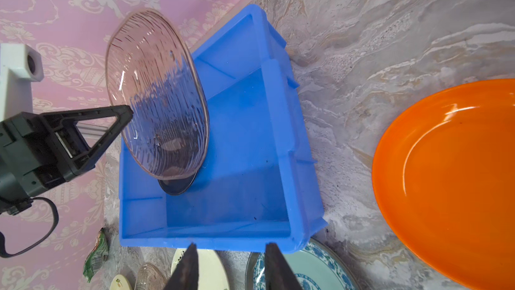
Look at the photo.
Q: Taking the orange plate at <451, 161> as the fixed target, in which direction, right or left, must the blue-patterned plate at <326, 280> travel within the frame?
A: Right
Q: Holding the blue plastic bin at <250, 203> in place, does the gripper have to shift left to align with it horizontally? Answer yes or no.
A: No
Q: Depth from the camera, the blue plastic bin at <250, 203> as reference: is the orange plate at <451, 161> closer or farther?
A: Closer
Q: If someone slid the blue-patterned plate at <326, 280> over to the orange plate at <451, 161>, would it travel up or down in the frame?
A: Up
Q: For moving the blue plastic bin at <250, 203> to the blue-patterned plate at <326, 280>, state the direction in the image: up or down.
A: Down
